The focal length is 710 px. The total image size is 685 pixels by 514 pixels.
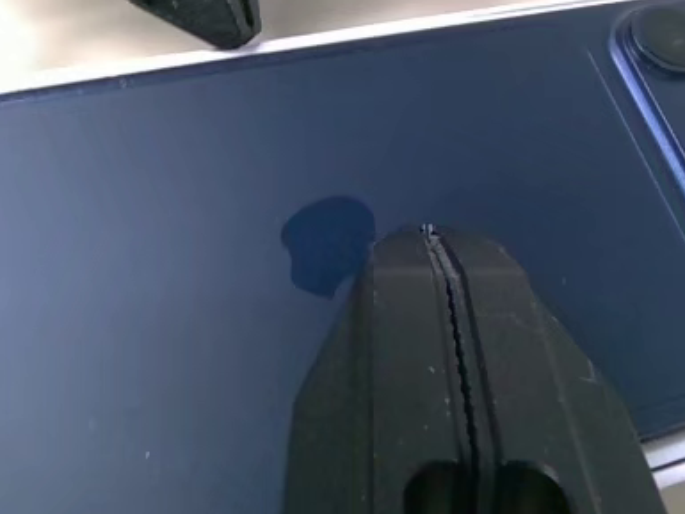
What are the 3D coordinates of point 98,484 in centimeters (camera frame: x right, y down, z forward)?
(-2.9, 2.7, 8.7)

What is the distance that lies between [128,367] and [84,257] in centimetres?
1.8

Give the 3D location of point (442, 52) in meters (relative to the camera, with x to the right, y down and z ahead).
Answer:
(0.018, -0.037, 0.125)

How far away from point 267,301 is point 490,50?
0.212 feet

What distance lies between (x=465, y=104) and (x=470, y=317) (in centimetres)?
6.1

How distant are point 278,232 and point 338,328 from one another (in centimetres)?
3.4

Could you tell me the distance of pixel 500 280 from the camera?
0.075 metres

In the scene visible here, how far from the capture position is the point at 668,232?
0.112 metres

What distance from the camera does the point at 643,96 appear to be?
4.93 inches

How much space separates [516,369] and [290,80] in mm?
70

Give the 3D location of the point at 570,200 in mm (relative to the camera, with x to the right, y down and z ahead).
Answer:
(38, -9, 114)

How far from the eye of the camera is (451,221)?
0.359 feet

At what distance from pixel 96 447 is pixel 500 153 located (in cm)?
7.6

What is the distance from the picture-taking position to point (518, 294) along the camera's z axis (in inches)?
2.88

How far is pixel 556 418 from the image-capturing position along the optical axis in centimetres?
6.1

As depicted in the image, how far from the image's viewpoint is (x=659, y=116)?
4.84 inches

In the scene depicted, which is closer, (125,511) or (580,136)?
(125,511)

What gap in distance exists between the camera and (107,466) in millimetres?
88

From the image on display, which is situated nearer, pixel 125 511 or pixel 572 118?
pixel 125 511

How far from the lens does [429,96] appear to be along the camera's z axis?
0.120 m
